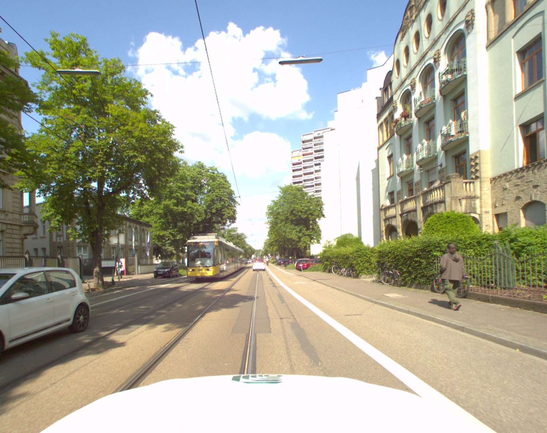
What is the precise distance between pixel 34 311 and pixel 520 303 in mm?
10634

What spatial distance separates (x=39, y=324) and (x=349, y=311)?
287 inches

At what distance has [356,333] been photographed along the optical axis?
615 centimetres

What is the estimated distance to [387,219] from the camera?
25.5 metres

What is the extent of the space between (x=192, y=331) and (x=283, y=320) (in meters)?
2.24

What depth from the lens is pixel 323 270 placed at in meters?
28.5

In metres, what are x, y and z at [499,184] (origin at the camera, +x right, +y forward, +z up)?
(11.49, 17.03, 1.51)

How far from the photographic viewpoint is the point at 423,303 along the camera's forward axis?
926 cm

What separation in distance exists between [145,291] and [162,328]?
34.1 ft

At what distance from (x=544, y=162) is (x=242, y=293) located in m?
14.2

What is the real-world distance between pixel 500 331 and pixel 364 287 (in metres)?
9.16

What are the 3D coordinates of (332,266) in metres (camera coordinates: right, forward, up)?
(5.09, 27.09, -4.35)

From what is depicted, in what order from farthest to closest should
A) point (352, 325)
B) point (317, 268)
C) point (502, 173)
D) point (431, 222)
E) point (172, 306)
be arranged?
point (317, 268)
point (502, 173)
point (431, 222)
point (172, 306)
point (352, 325)

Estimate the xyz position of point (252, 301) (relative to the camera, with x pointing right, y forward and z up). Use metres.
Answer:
(-0.78, 10.91, -3.02)

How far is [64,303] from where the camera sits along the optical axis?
585 cm

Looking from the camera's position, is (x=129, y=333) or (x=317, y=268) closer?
(x=129, y=333)

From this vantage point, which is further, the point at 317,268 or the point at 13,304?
the point at 317,268

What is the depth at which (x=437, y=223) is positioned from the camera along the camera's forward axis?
13669mm

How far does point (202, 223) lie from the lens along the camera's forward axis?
4616 centimetres

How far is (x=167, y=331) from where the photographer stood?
20.9ft

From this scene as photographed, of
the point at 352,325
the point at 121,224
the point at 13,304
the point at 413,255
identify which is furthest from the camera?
the point at 121,224

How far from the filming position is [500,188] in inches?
668

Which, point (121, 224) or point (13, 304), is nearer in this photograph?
point (13, 304)
